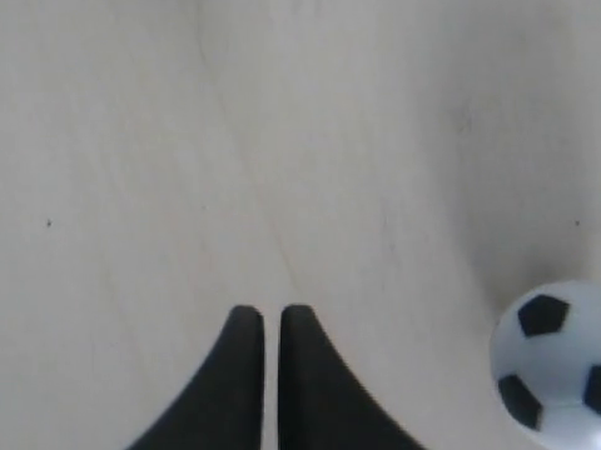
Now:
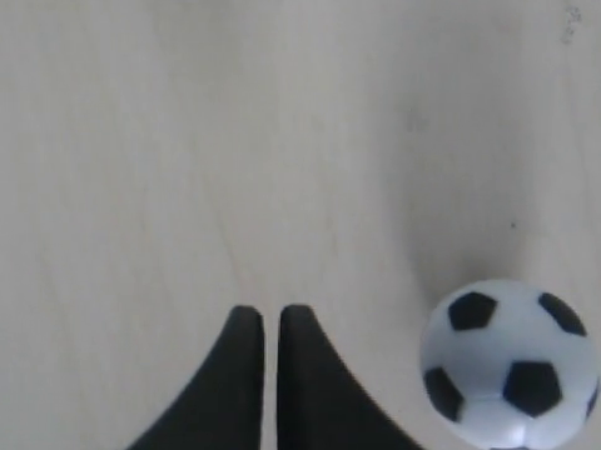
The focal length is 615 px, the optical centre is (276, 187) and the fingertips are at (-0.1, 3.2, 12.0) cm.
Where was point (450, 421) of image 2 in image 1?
[529, 429]
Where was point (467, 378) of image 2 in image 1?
[544, 384]
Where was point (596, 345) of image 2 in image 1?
out of view
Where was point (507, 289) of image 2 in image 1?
[578, 290]
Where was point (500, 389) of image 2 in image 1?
[579, 395]
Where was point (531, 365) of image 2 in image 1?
out of view
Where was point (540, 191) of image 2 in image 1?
out of view
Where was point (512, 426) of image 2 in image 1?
[595, 433]
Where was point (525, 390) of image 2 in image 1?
out of view
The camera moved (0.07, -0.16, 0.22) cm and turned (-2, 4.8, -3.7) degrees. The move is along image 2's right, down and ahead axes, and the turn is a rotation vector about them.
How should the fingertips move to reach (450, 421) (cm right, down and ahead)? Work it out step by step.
Same point in image 1: (529, 429)
Lens distortion: small, but the parallax is too slight for a reliable depth
Estimated depth ≈ 11.9 cm
Right of the camera = (x - centre x) × depth / focal length = (450 - 276) × 11.9 / 615 = 3.4 cm
Down from the camera = (y - centre y) × depth / focal length = (421 - 187) × 11.9 / 615 = 4.5 cm
From the fingertips = (right, down, depth) - fingertips = (3.4, 4.5, 11.9) - (-0.1, 3.2, 12.0) = (3.5, 1.3, -0.1) cm
Between the fingers? maybe
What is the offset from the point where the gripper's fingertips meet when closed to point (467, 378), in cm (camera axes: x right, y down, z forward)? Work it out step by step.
Same point in image 1: (544, 384)
Lens distortion: small
Without the rotation = (544, 384) rotated by (2, -4.8, 3.7) degrees = (470, 369)
Parallax in y = 369 - 378 = -9 px, too small to triangulate
Estimated depth ≈ 11.5 cm
Right of the camera = (x - centre x) × depth / focal length = (467 - 276) × 11.5 / 615 = 3.6 cm
Down from the camera = (y - centre y) × depth / focal length = (378 - 187) × 11.5 / 615 = 3.6 cm
From the fingertips = (right, down, depth) - fingertips = (3.6, 3.6, 11.5) - (-0.1, 3.2, 12.0) = (3.7, 0.4, -0.5) cm
Between the fingers? maybe
